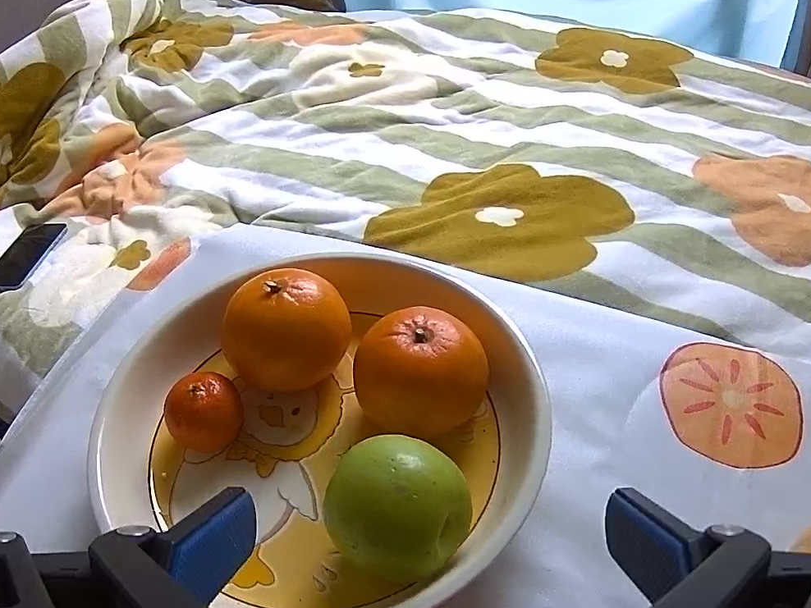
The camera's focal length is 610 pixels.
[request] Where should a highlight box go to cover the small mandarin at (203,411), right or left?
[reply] left
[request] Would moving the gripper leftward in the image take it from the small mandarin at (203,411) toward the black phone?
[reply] yes
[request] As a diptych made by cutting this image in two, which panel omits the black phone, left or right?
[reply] right
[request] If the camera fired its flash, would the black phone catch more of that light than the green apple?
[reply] no
